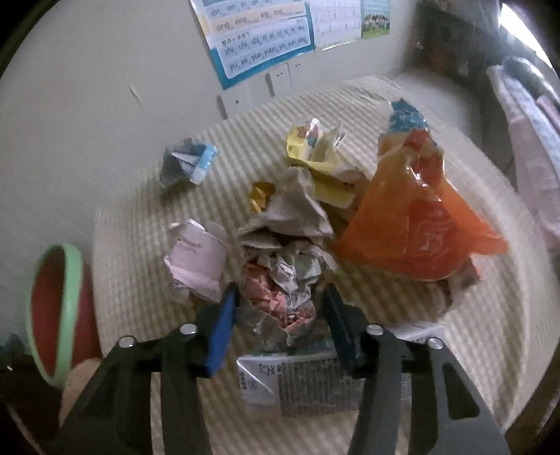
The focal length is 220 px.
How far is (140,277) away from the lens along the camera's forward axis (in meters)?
0.19

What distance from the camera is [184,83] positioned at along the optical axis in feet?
1.19

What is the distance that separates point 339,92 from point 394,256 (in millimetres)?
286

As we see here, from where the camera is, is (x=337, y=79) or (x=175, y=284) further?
(x=337, y=79)

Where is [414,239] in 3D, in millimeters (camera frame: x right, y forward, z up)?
(84, 115, -2)

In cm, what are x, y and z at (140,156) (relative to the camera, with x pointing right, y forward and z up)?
(-31.9, 39.8, 18.3)

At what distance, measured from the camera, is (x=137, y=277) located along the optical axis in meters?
0.19

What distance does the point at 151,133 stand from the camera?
1.261 ft

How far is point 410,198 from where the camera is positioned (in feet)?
0.37

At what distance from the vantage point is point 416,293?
0.469 feet

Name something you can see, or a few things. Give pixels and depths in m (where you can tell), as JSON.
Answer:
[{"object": "yellow wrapper", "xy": [315, 151], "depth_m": 0.175}, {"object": "checked tablecloth", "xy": [140, 217], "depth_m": 0.223}, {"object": "orange plastic bag", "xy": [420, 228], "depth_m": 0.113}, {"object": "bin", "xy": [56, 315]}, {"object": "flat printed packet", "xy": [298, 378], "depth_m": 0.091}, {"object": "crumpled pink-and-white paper ball", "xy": [284, 280], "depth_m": 0.104}]

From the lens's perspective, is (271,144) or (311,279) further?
(271,144)

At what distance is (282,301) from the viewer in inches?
4.03

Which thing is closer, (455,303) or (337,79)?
(455,303)

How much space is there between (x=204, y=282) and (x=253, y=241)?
6.6 centimetres

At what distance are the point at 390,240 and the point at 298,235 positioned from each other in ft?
0.20

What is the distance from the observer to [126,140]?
346 mm

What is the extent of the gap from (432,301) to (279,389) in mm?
136
